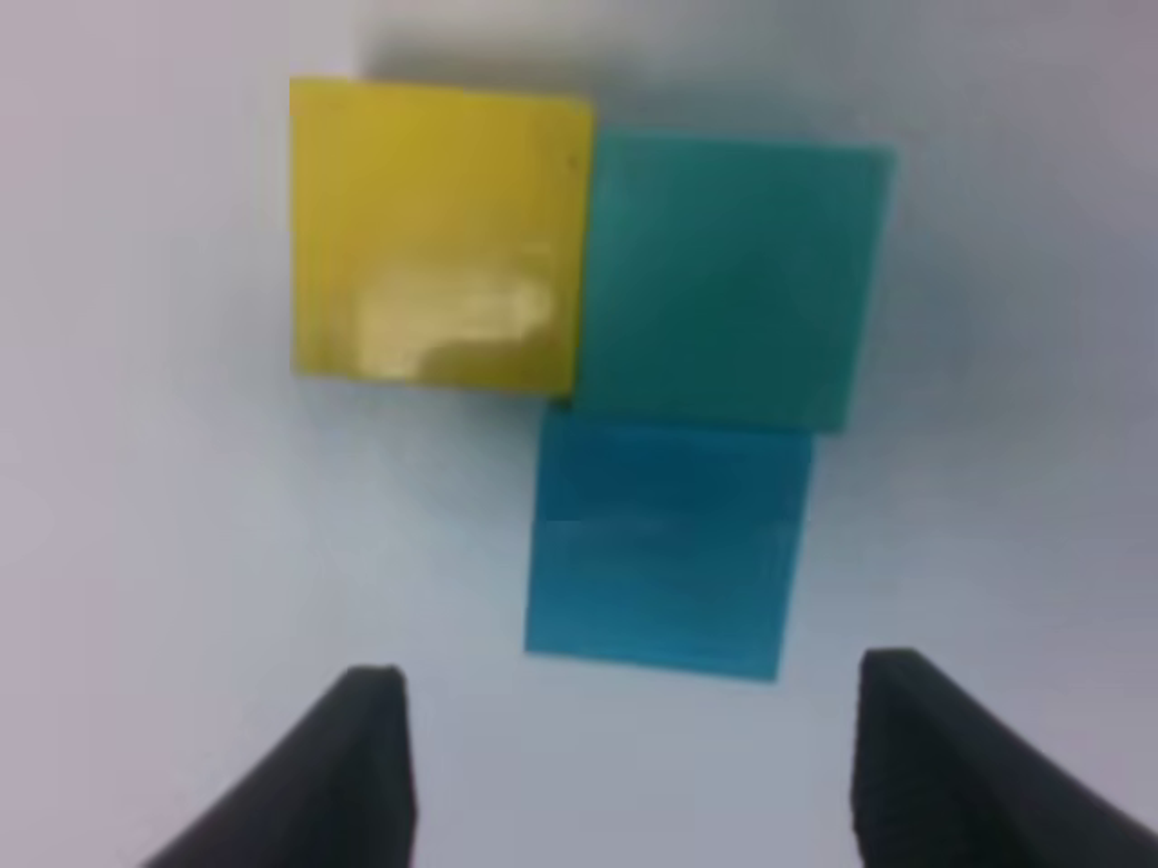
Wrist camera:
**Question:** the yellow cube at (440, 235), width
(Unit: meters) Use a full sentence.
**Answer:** The real-world width of the yellow cube at (440, 235) is close to 0.04 meters.

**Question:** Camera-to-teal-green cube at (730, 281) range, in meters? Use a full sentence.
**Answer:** The camera sees the teal-green cube at (730, 281) at a depth of 0.15 meters.

